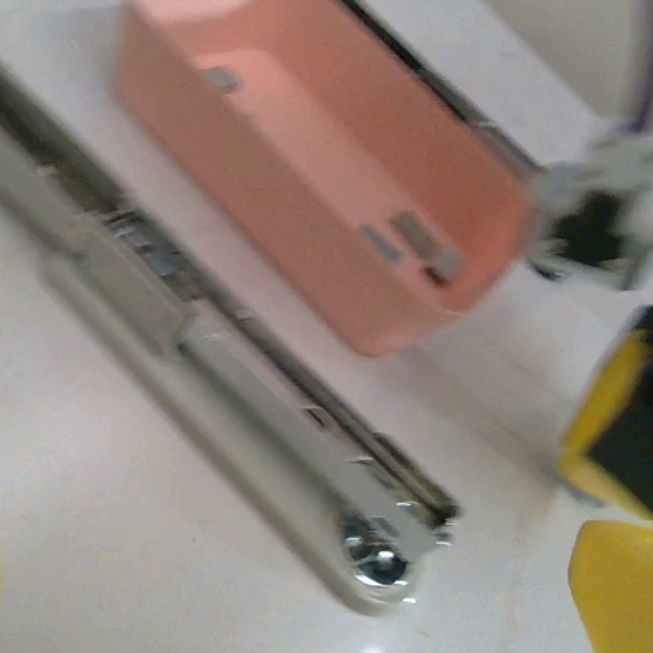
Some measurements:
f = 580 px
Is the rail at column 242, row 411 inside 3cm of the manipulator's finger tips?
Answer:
no
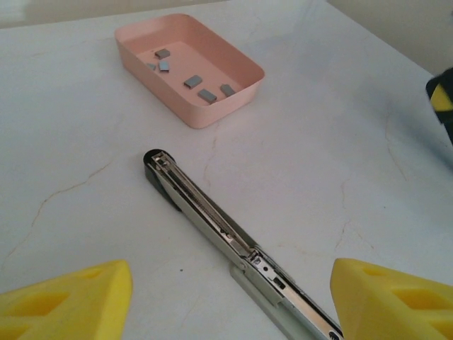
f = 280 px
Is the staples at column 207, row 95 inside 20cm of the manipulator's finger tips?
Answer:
no
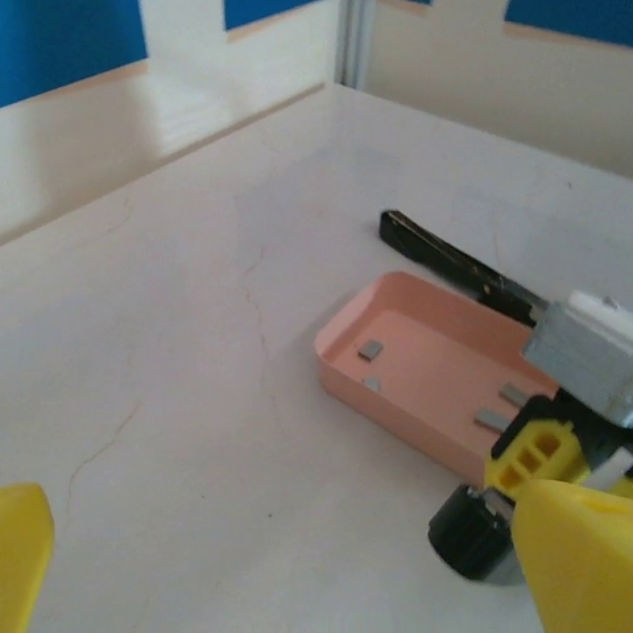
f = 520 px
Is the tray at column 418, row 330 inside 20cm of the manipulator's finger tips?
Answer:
no
